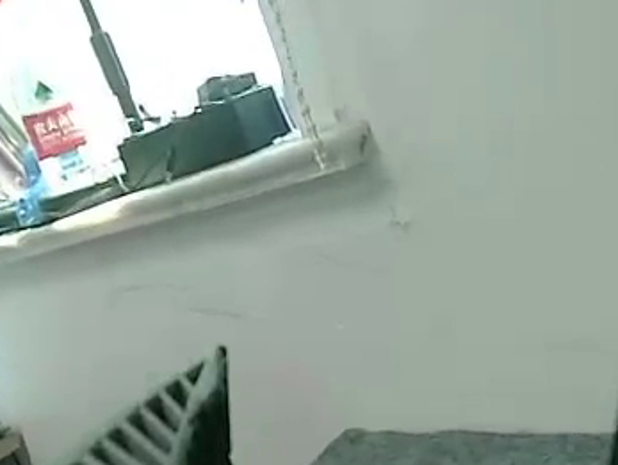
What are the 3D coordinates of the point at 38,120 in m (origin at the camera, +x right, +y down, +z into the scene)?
(-0.292, -0.121, 0.870)

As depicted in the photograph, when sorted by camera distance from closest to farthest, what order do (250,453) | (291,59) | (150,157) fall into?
(291,59)
(150,157)
(250,453)

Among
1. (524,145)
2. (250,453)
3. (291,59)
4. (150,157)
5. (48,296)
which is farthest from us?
(48,296)

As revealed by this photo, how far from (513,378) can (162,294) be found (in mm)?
385

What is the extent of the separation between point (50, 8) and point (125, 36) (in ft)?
0.332

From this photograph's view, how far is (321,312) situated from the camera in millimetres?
715

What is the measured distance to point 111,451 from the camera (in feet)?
0.321

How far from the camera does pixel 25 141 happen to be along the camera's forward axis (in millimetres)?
904

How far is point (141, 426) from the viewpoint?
10.3 cm

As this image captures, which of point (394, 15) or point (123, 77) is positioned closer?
point (394, 15)

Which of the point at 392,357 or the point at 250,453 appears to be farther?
the point at 250,453

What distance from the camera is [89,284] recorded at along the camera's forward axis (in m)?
0.913

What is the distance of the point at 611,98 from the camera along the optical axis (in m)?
0.510

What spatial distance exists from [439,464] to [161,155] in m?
0.379

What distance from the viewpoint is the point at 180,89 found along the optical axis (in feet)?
2.818

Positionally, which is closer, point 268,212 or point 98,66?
point 268,212

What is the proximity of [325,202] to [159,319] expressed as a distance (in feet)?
0.914

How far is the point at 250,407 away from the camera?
0.813 meters

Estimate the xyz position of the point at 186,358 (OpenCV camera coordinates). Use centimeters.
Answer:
(-13.0, 13.4, 84.9)

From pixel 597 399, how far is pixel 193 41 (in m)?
0.520

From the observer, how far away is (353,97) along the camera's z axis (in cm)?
62.5

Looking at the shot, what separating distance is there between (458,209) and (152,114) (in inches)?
16.31

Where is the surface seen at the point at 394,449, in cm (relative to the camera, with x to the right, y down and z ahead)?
(7.1, 18.1, 67.1)
